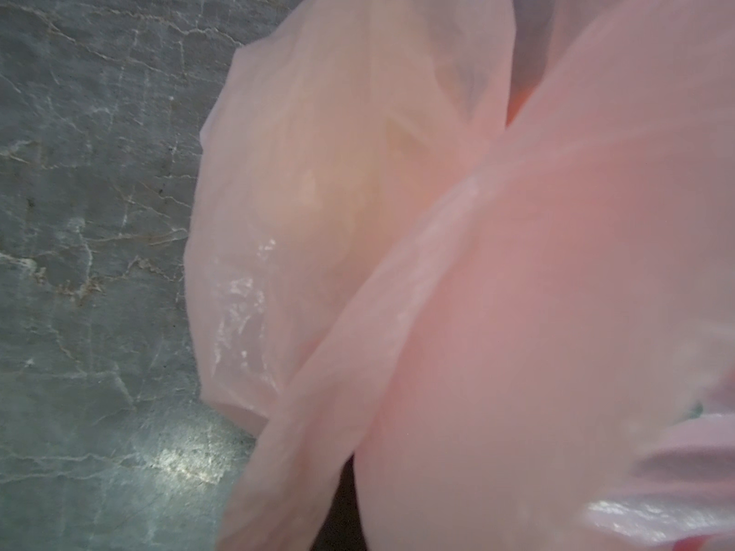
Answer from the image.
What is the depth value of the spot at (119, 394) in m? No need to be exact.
0.12 m
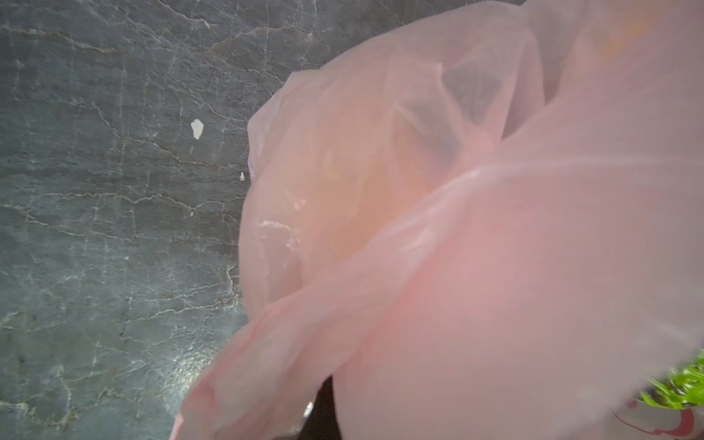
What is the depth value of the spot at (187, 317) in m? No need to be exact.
0.13 m
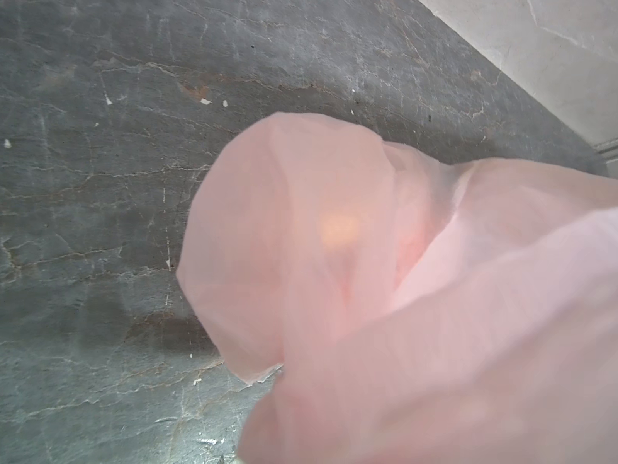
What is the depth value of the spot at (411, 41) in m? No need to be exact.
0.32 m
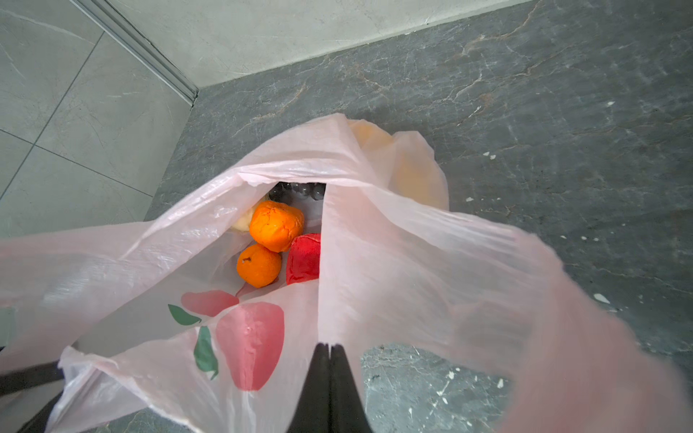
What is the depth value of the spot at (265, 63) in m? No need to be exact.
0.52 m
